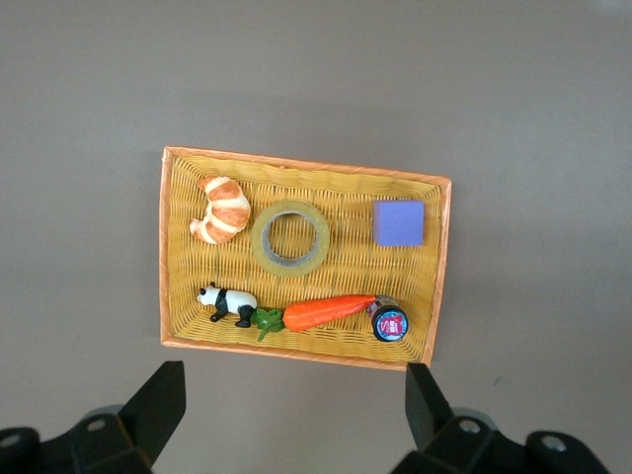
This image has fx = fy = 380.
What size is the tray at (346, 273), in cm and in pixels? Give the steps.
Real size ~ 39.5 cm
Edges: (160, 245), (444, 275)
Apparent size = sqrt((444 - 160)**2 + (275 - 245)**2) = 286 px
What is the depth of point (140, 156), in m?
0.57
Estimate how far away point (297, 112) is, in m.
0.57
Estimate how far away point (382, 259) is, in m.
0.59
